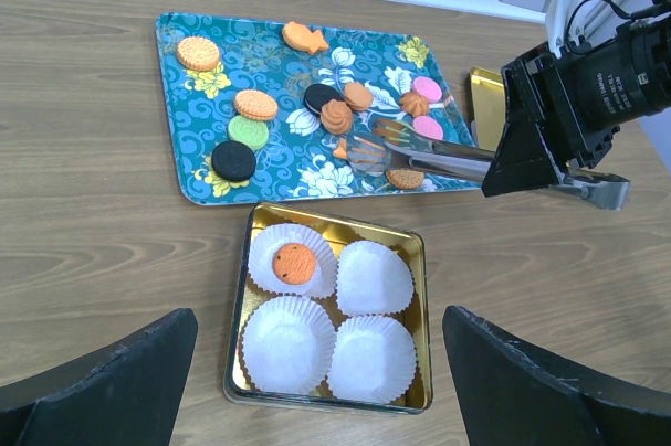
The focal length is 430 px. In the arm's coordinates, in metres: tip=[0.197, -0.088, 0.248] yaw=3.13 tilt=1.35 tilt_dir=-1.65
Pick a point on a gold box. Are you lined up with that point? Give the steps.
Gold box: pixel (339, 231)
Going straight down, the gripper lands at: (239, 412)
Gap right in the image ≈ 0.082 m
Gap up in the image ≈ 0.172 m
Image right, in the arm's axes = (cos(yaw), sin(yaw)) = (cos(3.13), sin(3.13)) = (-1.000, 0.012)
Image up, in the arm's axes = (-sin(yaw), cos(yaw)) = (-0.012, -1.000)
Move = gap right × image right + gap up × image up = 0.082 × (-1.000, 0.012) + 0.172 × (-0.012, -1.000) = (-0.084, -0.171) m
New position = tip + move = (0.197, -0.088) + (-0.084, -0.171) = (0.113, -0.259) m
Length of the move = √((-0.084)² + (-0.171)²) = 0.191 m
Lined up (within 0.02 m)? 0.191 ≥ 0.02, so no
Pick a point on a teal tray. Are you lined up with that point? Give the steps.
Teal tray: pixel (299, 169)
Going straight down, the gripper lands at: (239, 412)
Gap right in the image ≈ 0.043 m
Gap up in the image ≈ 0.256 m
Image right, in the arm's axes = (cos(yaw), sin(yaw)) = (cos(3.13), sin(3.13)) = (-1.000, 0.012)
Image up, in the arm's axes = (-sin(yaw), cos(yaw)) = (-0.012, -1.000)
Move = gap right × image right + gap up × image up = 0.043 × (-1.000, 0.012) + 0.256 × (-0.012, -1.000) = (-0.046, -0.255) m
New position = tip + move = (0.197, -0.088) + (-0.046, -0.255) = (0.151, -0.343) m
Length of the move = √((-0.046)² + (-0.255)²) = 0.259 m
Lined up (within 0.02 m)? 0.259 ≥ 0.02, so no
